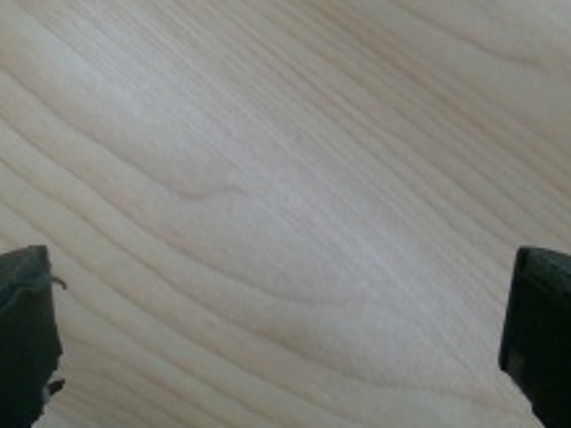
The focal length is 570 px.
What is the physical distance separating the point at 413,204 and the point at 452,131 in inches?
1.07

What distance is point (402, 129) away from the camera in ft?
0.603

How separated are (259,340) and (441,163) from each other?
8.0 cm

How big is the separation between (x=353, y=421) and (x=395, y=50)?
11.6 cm

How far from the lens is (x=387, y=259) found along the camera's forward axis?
17.6 centimetres

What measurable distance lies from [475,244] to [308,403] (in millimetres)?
71

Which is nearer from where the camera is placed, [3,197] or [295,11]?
[3,197]

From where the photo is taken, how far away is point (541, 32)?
0.647 ft

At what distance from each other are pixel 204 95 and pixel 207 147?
1.7 cm

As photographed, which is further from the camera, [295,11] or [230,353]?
[295,11]

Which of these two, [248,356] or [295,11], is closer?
[248,356]

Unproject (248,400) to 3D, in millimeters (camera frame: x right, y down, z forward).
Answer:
(-11, 54, 162)

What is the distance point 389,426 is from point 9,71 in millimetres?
156

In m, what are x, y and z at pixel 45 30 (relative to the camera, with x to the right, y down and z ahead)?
(-0.074, -0.057, 0.171)

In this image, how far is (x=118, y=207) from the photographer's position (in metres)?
0.166

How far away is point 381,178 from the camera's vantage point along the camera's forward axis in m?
0.180

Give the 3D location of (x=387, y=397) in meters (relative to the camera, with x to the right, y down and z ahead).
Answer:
(0.030, 0.055, 0.169)

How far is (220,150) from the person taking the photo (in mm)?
173

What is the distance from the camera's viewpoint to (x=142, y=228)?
0.544 ft

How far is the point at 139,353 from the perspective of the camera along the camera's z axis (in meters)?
0.160

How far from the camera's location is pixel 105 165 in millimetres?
167
